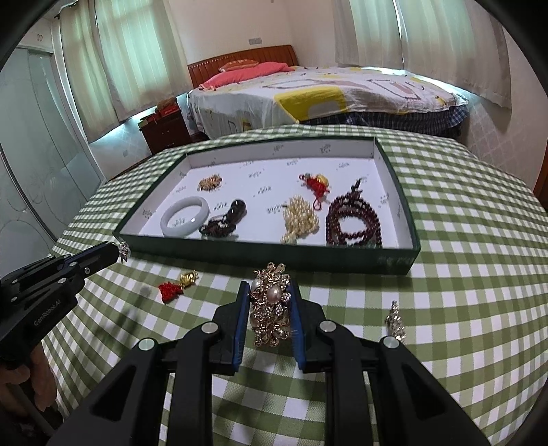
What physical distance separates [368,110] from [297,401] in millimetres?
740

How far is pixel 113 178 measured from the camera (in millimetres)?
2025

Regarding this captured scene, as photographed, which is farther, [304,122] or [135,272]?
[304,122]

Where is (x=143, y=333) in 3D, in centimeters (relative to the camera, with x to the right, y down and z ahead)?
(-11.6, 9.1, 15.6)

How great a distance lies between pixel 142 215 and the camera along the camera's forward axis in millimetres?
270

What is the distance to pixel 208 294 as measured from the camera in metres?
0.175

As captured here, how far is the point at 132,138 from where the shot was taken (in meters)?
1.880

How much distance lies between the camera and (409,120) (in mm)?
626

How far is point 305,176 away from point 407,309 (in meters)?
0.197

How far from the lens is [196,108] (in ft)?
4.947

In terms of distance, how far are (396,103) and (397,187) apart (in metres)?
0.687

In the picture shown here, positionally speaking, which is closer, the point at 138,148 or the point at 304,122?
the point at 304,122

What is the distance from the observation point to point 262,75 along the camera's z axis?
5.266ft

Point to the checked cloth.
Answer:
(462, 274)

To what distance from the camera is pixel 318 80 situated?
62.9 centimetres

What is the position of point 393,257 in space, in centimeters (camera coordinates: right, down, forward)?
(9.2, 1.6, 13.2)

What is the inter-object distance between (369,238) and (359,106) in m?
0.562

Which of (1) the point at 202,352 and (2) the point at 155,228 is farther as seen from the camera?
(2) the point at 155,228
